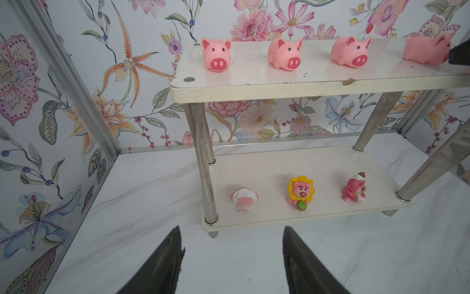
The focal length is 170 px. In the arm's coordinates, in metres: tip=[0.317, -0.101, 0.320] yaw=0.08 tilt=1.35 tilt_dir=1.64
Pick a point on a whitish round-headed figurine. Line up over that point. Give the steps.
Whitish round-headed figurine: pixel (243, 197)
Spot straight below the gripper: below the image
Error right in the image: about 0.026 m
Error up in the image: about 0.151 m
Image right, in the arm's axes = (cos(yaw), sin(yaw)) = (cos(0.08), sin(0.08)) = (0.997, 0.080)
Image up, in the arm's axes = (-sin(yaw), cos(yaw)) = (-0.080, 0.997)
Move = error right * image right + error up * image up = 0.026 * (0.997, 0.080) + 0.151 * (-0.080, 0.997) = (0.014, 0.153) m
New position = tip + move = (0.317, -0.101) + (0.014, 0.153) = (0.331, 0.052) m
Distance to move = sqrt(0.014^2 + 0.153^2) = 0.154 m
Lined up to begin with (within 0.02 m)? 0.154 >= 0.02, so no
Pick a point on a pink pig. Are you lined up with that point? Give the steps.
Pink pig: pixel (350, 49)
Spot straight below the gripper: below the image
Error right in the image: about 0.136 m
Error up in the image: about 0.171 m
Image right, in the arm's axes = (cos(yaw), sin(yaw)) = (cos(0.08), sin(0.08)) = (0.997, 0.080)
Image up, in the arm's axes = (-sin(yaw), cos(yaw)) = (-0.080, 0.997)
Move = error right * image right + error up * image up = 0.136 * (0.997, 0.080) + 0.171 * (-0.080, 0.997) = (0.122, 0.181) m
New position = tip + move = (0.317, -0.101) + (0.122, 0.181) = (0.439, 0.080) m
Distance to move = sqrt(0.122^2 + 0.181^2) = 0.218 m
Lined up (within 0.02 m)? 0.218 >= 0.02, so no
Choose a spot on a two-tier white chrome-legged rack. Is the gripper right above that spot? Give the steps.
Two-tier white chrome-legged rack: pixel (265, 170)
Spot straight below the gripper: below the image
Error right in the image: about 0.094 m
Error up in the image: about 0.263 m
Image right, in the arm's axes = (cos(yaw), sin(yaw)) = (cos(0.08), sin(0.08)) = (0.997, 0.080)
Image up, in the arm's axes = (-sin(yaw), cos(yaw)) = (-0.080, 0.997)
Move = error right * image right + error up * image up = 0.094 * (0.997, 0.080) + 0.263 * (-0.080, 0.997) = (0.073, 0.270) m
New position = tip + move = (0.317, -0.101) + (0.073, 0.270) = (0.390, 0.169) m
Distance to move = sqrt(0.073^2 + 0.270^2) = 0.280 m
Lined up (within 0.02 m)? 0.280 >= 0.02, so no
